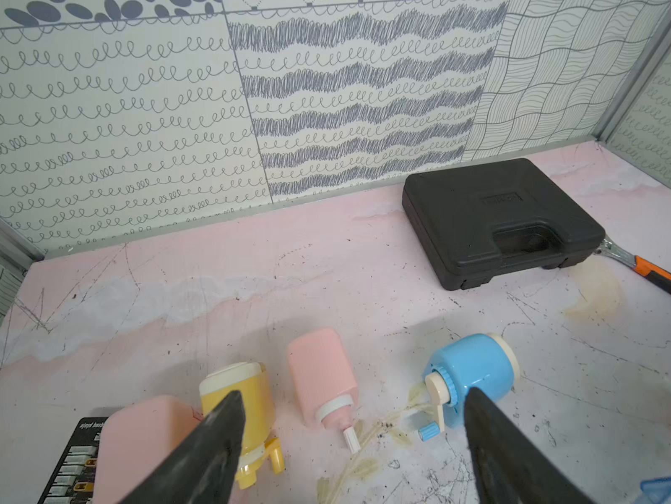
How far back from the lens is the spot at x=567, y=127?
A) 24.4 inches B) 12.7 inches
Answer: A
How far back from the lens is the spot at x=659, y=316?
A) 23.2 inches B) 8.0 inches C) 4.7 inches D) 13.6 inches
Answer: D
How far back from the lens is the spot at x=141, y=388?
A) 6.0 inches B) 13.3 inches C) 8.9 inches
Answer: B
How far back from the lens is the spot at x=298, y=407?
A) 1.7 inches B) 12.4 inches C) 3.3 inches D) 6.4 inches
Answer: B
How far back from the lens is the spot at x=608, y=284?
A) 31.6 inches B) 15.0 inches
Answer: B
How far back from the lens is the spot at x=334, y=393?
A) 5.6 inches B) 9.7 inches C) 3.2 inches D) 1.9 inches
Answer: B
